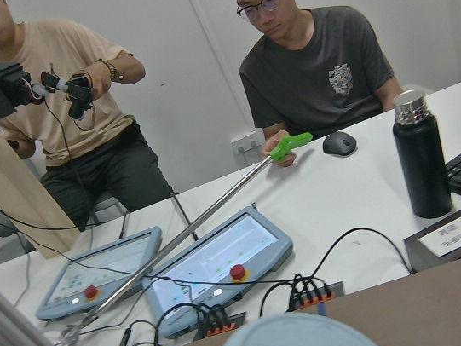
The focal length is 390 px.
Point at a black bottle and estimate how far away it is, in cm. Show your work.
Position in the image: (415, 127)
Endpoints: (407, 91), (434, 216)
Apparent size = √((434 - 407)² + (216 - 91)²) = 128 px
Actual size ≈ 21.4 cm
Depth = focal length × actual size / apparent size = 390 × 21.4 / 128 = 65.2 cm
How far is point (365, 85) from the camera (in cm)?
125.5
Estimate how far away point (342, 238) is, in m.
0.727
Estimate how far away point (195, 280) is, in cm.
79.5
